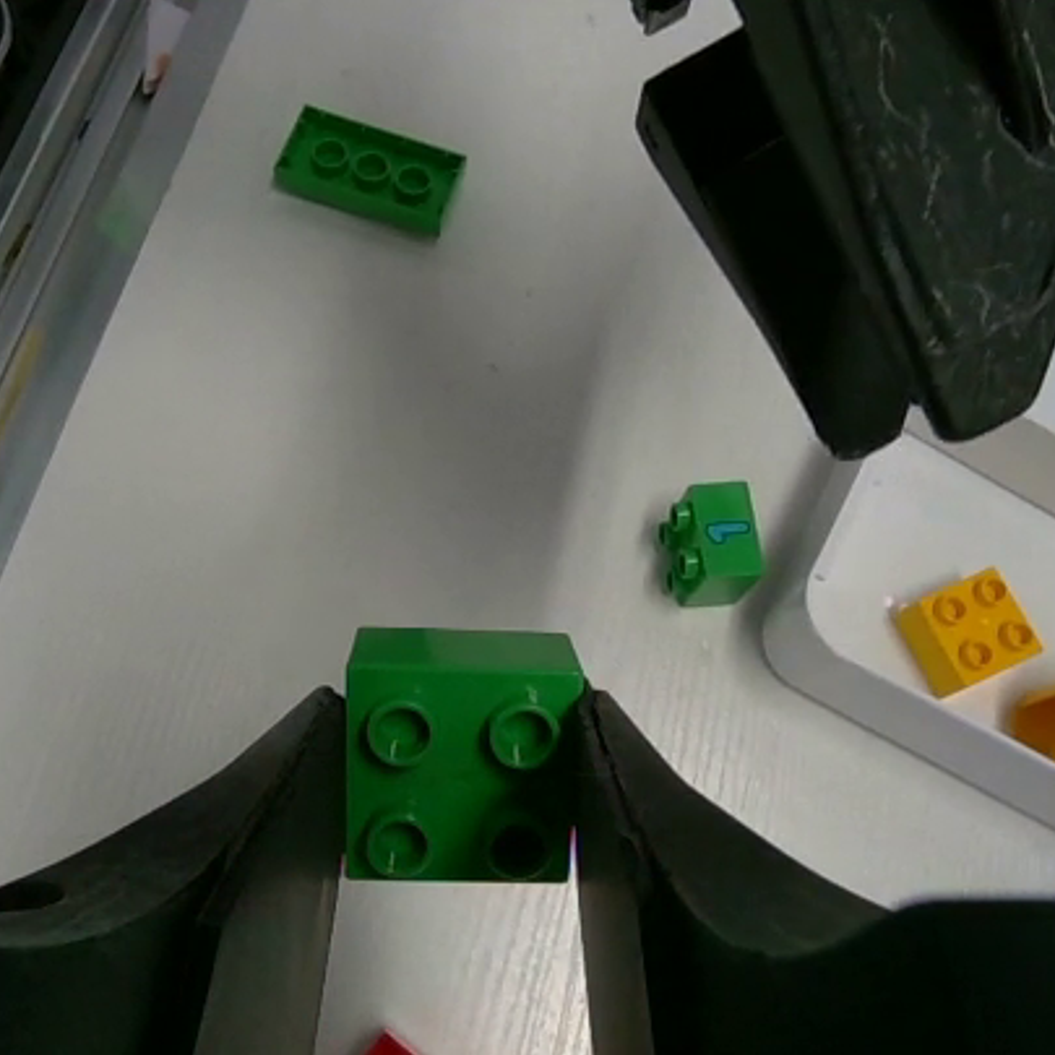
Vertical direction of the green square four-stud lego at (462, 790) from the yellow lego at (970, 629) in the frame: down
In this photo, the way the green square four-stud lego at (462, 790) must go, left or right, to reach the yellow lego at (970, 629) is right.
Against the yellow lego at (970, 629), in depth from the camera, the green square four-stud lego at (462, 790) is closer.
